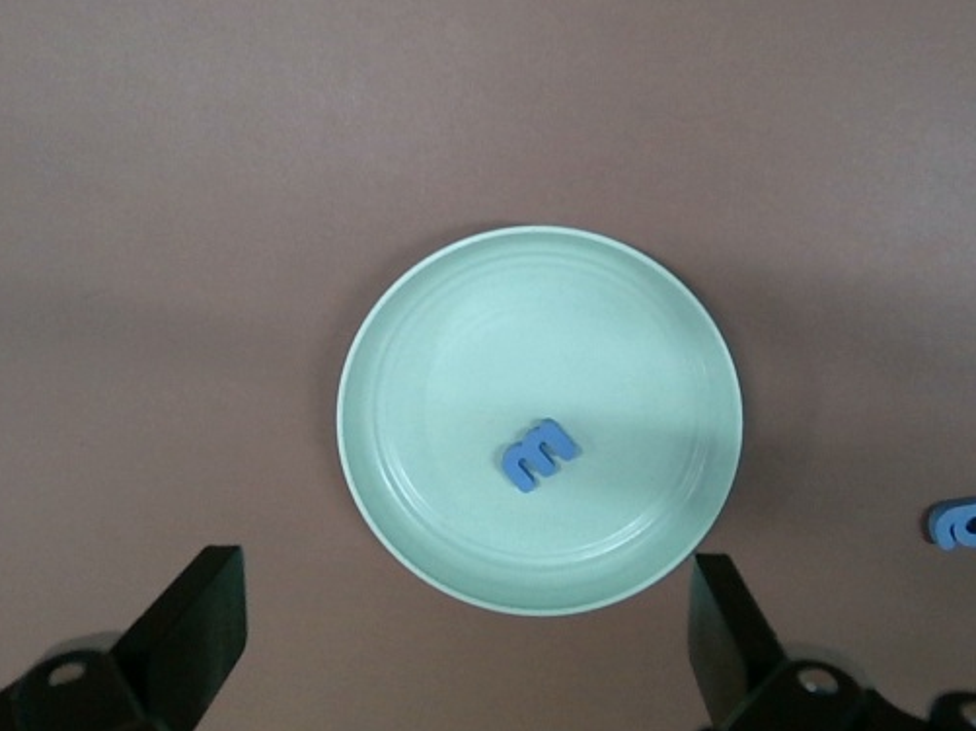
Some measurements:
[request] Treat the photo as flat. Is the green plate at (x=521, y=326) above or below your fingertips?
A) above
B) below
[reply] A)
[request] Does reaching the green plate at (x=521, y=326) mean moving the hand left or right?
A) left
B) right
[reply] B)
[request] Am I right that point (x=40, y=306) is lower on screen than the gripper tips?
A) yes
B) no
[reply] B)
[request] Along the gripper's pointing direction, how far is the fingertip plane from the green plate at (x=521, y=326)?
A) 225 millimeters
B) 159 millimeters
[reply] A)
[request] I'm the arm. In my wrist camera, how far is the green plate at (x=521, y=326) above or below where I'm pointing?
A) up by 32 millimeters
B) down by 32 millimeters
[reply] A)
